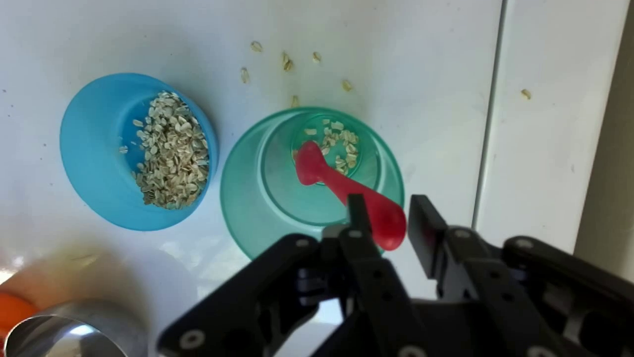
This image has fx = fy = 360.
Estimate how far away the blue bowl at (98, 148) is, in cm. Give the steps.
Real size ≈ 11.5 cm
Edges: (96, 212), (176, 91)
Size in the image = √((176 − 96)² + (212 − 91)²) = 145 px
Depth = focal length × real size / size in the image = 360 × 11.5 / 145 = 28.6 cm
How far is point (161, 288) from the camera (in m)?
0.36
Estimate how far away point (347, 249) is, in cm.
11.8
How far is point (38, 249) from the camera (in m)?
0.36
